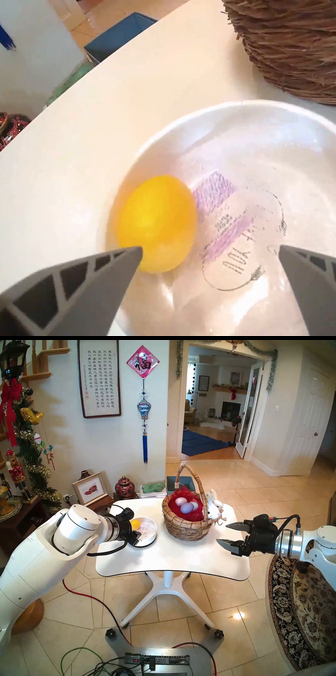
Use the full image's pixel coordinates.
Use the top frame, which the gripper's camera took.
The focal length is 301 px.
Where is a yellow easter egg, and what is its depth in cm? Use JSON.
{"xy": [154, 229], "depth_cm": 14.9}
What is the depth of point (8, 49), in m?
1.10
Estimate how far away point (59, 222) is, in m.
0.24
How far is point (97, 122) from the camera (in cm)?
29.3
